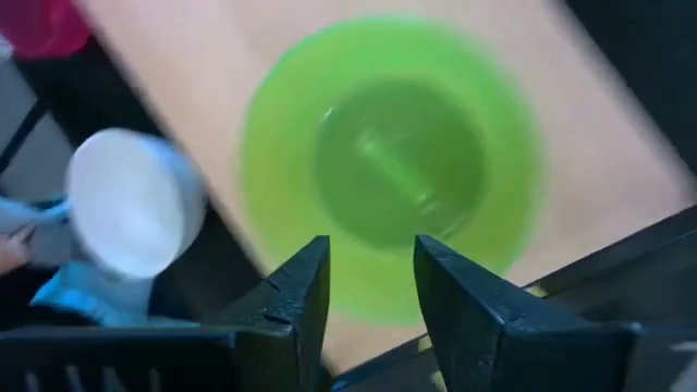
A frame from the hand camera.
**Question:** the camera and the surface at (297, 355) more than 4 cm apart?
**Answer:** Yes

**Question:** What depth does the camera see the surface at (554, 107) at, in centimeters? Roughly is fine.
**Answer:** 15 cm

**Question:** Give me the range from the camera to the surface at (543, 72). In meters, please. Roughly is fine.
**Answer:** 0.15 m

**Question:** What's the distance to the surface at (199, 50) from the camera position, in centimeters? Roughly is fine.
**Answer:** 20 cm

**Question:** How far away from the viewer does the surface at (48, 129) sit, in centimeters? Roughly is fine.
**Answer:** 48 cm

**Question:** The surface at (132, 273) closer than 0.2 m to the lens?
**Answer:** No

